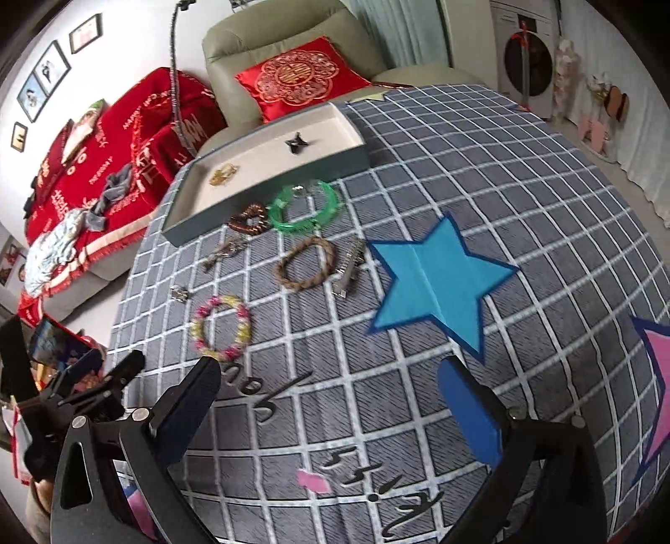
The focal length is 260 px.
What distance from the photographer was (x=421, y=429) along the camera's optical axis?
0.137m

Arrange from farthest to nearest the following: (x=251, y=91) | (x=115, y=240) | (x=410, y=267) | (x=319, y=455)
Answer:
(x=115, y=240) > (x=251, y=91) > (x=410, y=267) > (x=319, y=455)

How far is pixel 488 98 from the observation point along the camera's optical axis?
333 mm

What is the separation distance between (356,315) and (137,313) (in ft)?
0.990

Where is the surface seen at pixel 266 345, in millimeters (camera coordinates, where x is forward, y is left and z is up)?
(202, 50, -49)

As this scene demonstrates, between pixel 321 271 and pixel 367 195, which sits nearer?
pixel 321 271

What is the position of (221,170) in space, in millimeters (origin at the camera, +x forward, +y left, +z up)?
(386, 184, 198)

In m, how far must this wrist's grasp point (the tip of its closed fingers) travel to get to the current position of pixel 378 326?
0.066

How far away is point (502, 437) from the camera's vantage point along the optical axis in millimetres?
53

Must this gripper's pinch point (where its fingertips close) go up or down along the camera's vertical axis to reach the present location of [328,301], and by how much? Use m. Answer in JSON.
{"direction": "up", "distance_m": 0.023}

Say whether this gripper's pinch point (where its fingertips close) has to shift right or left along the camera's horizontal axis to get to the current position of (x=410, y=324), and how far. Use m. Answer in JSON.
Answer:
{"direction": "right", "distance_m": 0.058}

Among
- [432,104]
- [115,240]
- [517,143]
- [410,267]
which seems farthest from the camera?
[115,240]

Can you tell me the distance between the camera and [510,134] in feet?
0.854

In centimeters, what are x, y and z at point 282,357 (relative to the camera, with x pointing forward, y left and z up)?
(19.3, 3.5, -5.6)

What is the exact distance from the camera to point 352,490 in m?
0.125

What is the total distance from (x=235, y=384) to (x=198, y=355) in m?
0.056

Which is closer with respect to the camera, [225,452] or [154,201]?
[225,452]

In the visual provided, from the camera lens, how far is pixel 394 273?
20.3 centimetres

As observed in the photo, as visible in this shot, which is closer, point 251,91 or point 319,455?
point 319,455

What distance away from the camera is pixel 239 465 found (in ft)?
0.500

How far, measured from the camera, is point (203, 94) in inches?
41.58

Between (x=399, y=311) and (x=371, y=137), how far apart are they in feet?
0.894

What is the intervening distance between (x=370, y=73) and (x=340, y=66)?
0.743 feet

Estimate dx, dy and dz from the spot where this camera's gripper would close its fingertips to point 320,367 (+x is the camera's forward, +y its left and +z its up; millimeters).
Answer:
(51, 7, -23)

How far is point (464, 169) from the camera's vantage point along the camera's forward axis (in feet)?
0.800

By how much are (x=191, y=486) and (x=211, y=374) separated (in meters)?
0.160

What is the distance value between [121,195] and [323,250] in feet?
4.173
